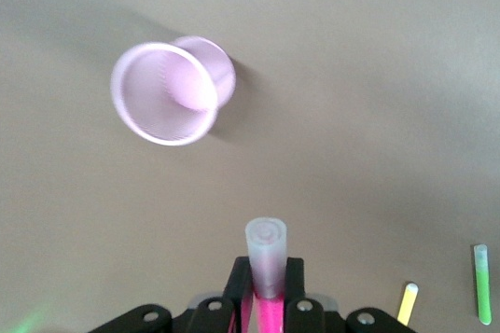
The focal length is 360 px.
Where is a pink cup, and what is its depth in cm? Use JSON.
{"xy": [171, 88], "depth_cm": 40.2}
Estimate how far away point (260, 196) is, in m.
0.455
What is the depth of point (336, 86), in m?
0.394
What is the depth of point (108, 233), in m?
0.493
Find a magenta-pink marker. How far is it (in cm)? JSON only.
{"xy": [266, 232], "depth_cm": 14.9}
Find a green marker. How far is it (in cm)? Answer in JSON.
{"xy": [481, 270], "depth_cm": 47.1}
